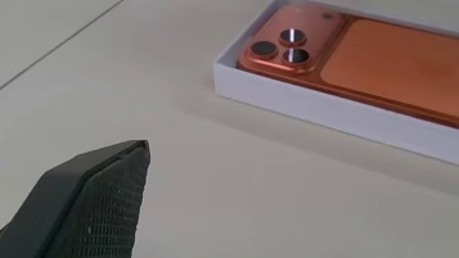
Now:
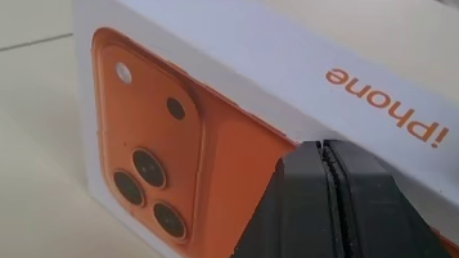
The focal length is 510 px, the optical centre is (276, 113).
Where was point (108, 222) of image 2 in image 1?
[201, 130]
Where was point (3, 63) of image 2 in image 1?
[69, 52]
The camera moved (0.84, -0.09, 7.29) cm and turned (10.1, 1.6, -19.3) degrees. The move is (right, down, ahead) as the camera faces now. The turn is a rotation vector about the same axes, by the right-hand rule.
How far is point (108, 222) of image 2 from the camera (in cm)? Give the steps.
Same point in image 1: (201, 130)
Lens distortion: small
Corrected for the turn = (201, 130) rotated by (-10.1, -1.6, 19.3) degrees = (169, 191)
Shift in x = 169 − 108 = 61 px
Pixels from centre = 169 − 276 = -107 px
Depth = (focal length × move right − pixels from centre × move ahead) ÷ shift = (510 × 0.84 − (-107) × 7.29) ÷ 61 = (428.4 − (-780.03)) ÷ 61 = 1208.43 ÷ 61 = 19.8 cm
